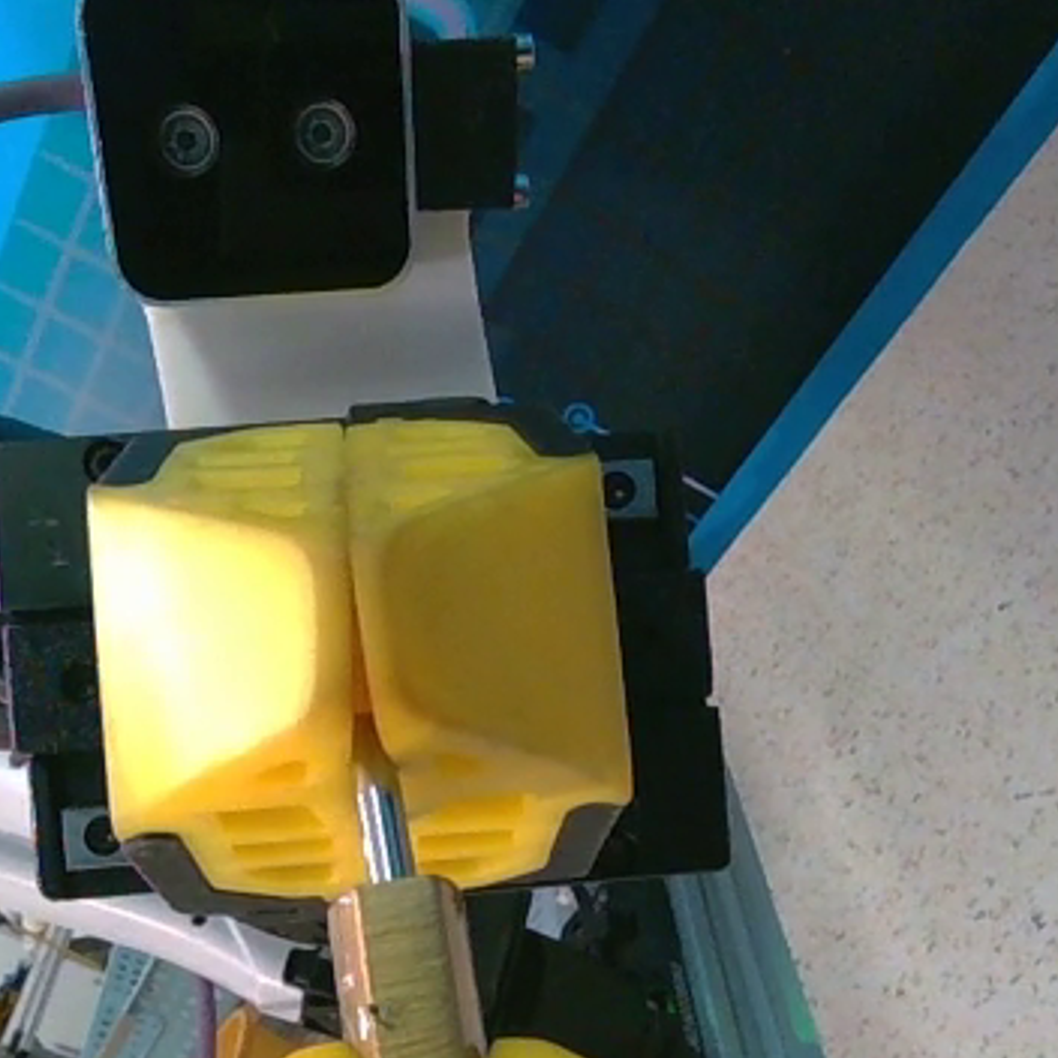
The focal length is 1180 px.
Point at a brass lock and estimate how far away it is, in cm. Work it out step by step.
Location: (404, 990)
Edges: (338, 997), (474, 974)
Size in pixels = √((474 − 338)² + (997 − 974)²) = 138 px
Physical size ≈ 1.1 cm
Depth = focal length × physical size / size in pixels = 1180 × 1.1 / 138 = 9.4 cm
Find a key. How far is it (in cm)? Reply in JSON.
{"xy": [374, 819], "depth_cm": 9.3}
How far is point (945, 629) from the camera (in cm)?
42.8
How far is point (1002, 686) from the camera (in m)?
0.389
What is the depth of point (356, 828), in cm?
10.6
